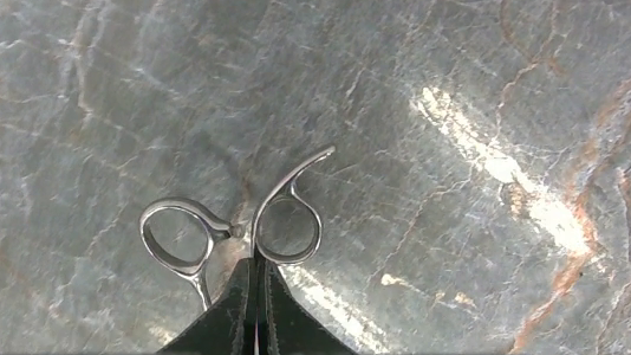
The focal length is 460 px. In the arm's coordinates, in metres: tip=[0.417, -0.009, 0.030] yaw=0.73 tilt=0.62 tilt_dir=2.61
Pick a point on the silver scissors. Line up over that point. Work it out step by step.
Silver scissors: pixel (218, 228)
Where the gripper would land: (270, 249)
Offset right in the image: about -0.019 m
Offset up in the image: about 0.007 m
Image right, in the arm's axes = (cos(yaw), sin(yaw)) = (cos(0.73), sin(0.73)) = (0.745, 0.667)
Image up, in the arm's axes = (-sin(yaw), cos(yaw)) = (-0.667, 0.745)
Move = offset right * image right + offset up * image up = -0.019 * (0.745, 0.667) + 0.007 * (-0.667, 0.745) = (-0.019, -0.007) m
Goal = tip + move = (0.417, -0.009) + (-0.019, -0.007) = (0.398, -0.016) m
Distance to move = sqrt((-0.019)^2 + (-0.007)^2) = 0.02025 m
Lined up before moving (within 0.02 m)? 0.02025 >= 0.02, so no
